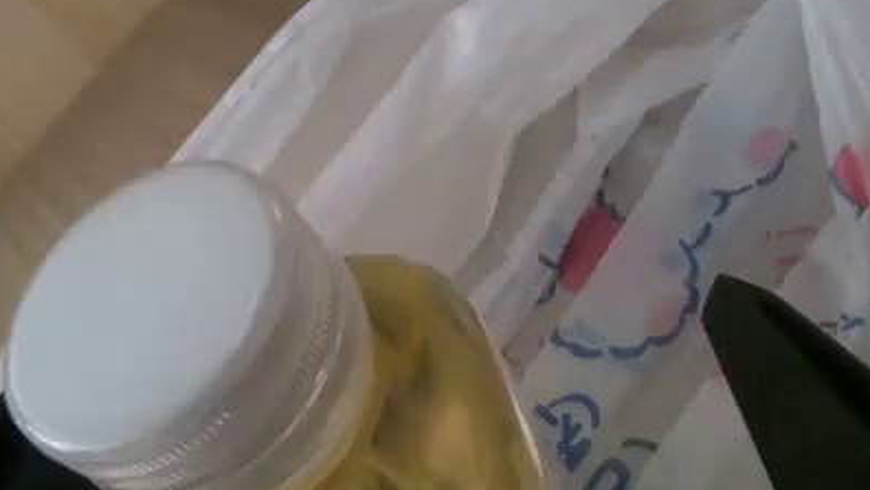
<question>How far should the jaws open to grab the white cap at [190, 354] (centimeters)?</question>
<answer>3.3 centimeters</answer>
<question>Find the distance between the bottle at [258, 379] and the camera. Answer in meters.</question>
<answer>0.067 meters</answer>
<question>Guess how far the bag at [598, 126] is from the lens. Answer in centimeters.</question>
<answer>27.1 centimeters</answer>
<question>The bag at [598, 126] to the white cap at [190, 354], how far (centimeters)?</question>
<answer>24.3 centimeters</answer>
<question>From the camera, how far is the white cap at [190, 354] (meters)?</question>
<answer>0.068 meters</answer>
